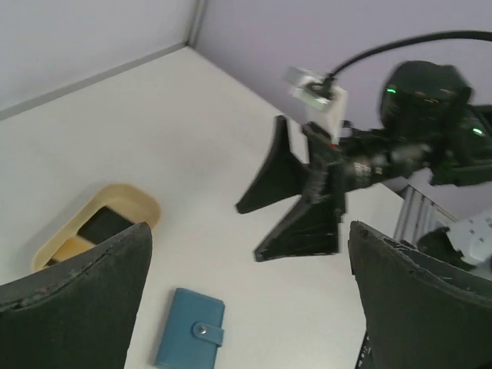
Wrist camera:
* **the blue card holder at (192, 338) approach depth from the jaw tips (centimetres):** 4.7
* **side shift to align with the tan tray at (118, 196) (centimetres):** left by 21.2
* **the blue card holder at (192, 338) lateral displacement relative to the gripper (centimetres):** left by 7.9
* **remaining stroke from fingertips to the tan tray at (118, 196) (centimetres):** 24.9
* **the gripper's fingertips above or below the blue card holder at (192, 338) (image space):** above
